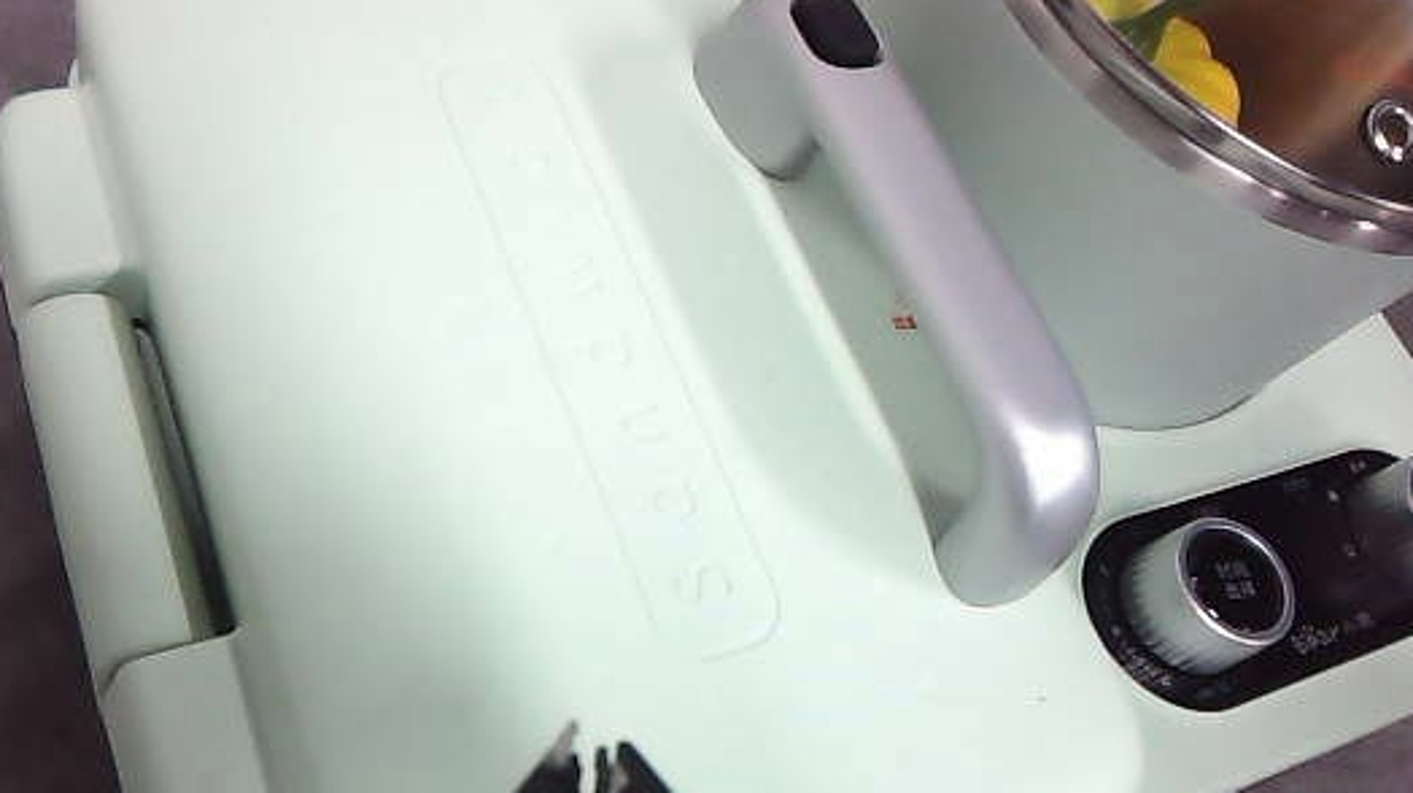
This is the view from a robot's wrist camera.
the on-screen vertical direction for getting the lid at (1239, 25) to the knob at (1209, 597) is down
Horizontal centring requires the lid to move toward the left.
